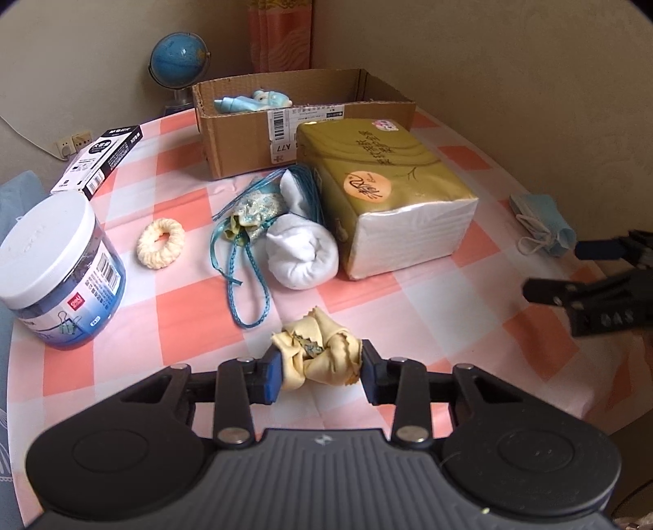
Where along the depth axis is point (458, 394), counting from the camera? It's about 82 millimeters away.
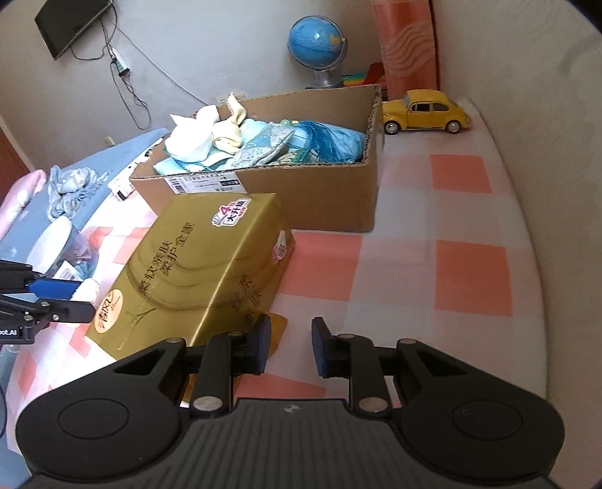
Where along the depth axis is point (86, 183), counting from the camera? It's about 722 millimeters away.
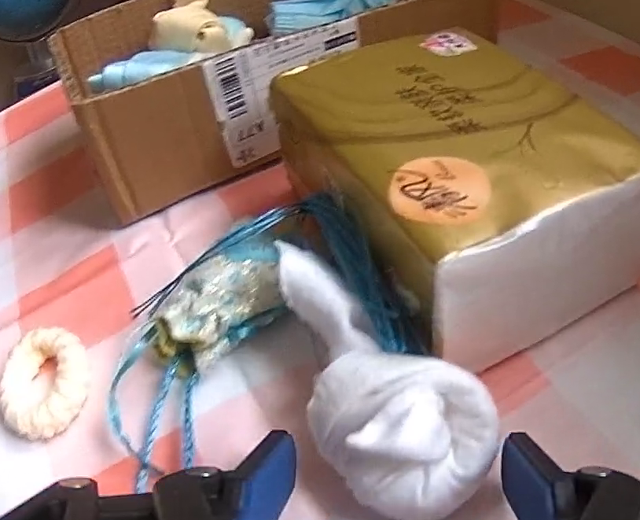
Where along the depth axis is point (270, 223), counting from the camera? It's about 222 millimeters away.
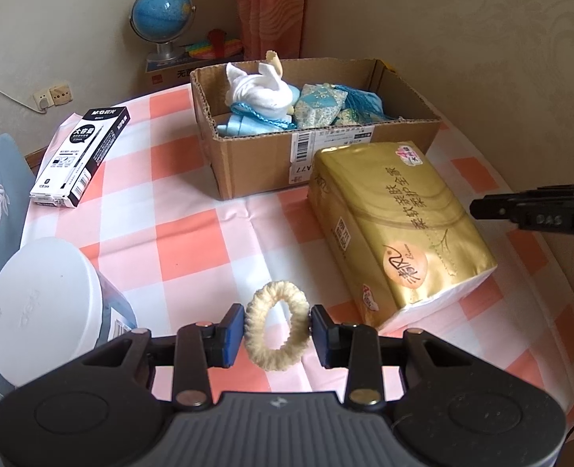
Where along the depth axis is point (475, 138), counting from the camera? It's about 351 millimeters away.
